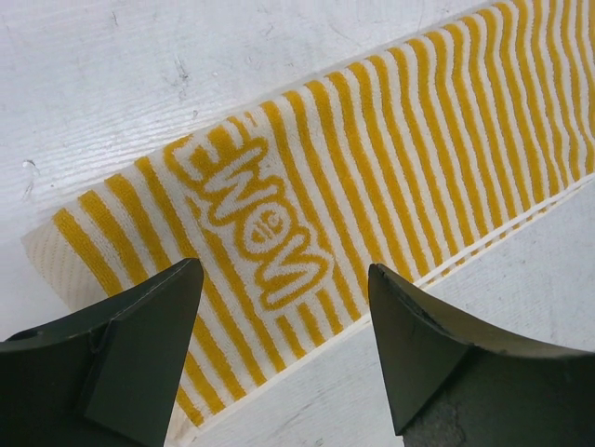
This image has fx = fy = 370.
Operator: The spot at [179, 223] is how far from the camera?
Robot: 220 millimetres
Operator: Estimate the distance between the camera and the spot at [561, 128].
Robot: 307 millimetres
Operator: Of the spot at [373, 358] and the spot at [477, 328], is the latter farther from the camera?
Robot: No
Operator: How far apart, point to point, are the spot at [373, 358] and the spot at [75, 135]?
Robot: 251 millimetres
